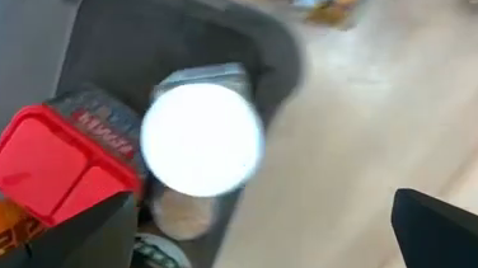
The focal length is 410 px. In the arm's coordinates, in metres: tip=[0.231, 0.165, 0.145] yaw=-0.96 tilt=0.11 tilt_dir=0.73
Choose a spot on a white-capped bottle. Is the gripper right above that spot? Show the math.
White-capped bottle: at (202, 137)
Where the gripper would land: (257, 154)
Gap right in the picture ≈ -0.020 m
Gap up in the picture ≈ 0.007 m
Picture right, in the arm's axes = (cos(yaw), sin(yaw)) = (cos(-0.96), sin(-0.96)) = (0.574, -0.819)
Picture up, in the arm's axes = (-sin(yaw), cos(yaw)) = (0.819, 0.574)
Move = gap right × picture right + gap up × picture up = -0.020 × (0.574, -0.819) + 0.007 × (0.819, 0.574) = (-0.006, 0.020) m
New position = tip + move = (0.231, 0.165) + (-0.006, 0.020) = (0.225, 0.185) m
Distance to move = √((-0.006)² + 0.020²) = 0.021 m
Lined up (within 0.02 m)? 0.021 ≥ 0.02, so no
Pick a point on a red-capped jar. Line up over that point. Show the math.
Red-capped jar: at (56, 164)
Where the gripper would land: (257, 154)
Gap right in the picture ≈ -0.088 m
Gap up in the picture ≈ -0.011 m
Picture right, in the arm's axes = (cos(yaw), sin(yaw)) = (cos(-0.96), sin(-0.96)) = (0.574, -0.819)
Picture up, in the arm's axes = (-sin(yaw), cos(yaw)) = (0.819, 0.574)
Move = gap right × picture right + gap up × picture up = -0.088 × (0.574, -0.819) + (-0.011) × (0.819, 0.574) = (-0.060, 0.066) m
New position = tip + move = (0.231, 0.165) + (-0.060, 0.066) = (0.171, 0.231) m
Distance to move = √((-0.060)² + 0.066²) = 0.089 m
Lined up already (within 0.02 m)? 0.089 ≥ 0.02, so no
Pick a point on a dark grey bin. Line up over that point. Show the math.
Dark grey bin: at (61, 4)
Where the gripper would land: (257, 154)
Gap right in the picture ≈ -0.114 m
Gap up in the picture ≈ 0.063 m
Picture right, in the arm's axes = (cos(yaw), sin(yaw)) = (cos(-0.96), sin(-0.96)) = (0.574, -0.819)
Picture up, in the arm's axes = (-sin(yaw), cos(yaw)) = (0.819, 0.574)
Move = gap right × picture right + gap up × picture up = -0.114 × (0.574, -0.819) + 0.063 × (0.819, 0.574) = (-0.014, 0.130) m
New position = tip + move = (0.231, 0.165) + (-0.014, 0.130) = (0.217, 0.295) m
Distance to move = √((-0.014)² + 0.130²) = 0.131 m
Lined up already (within 0.02 m)? 0.131 ≥ 0.02, so no
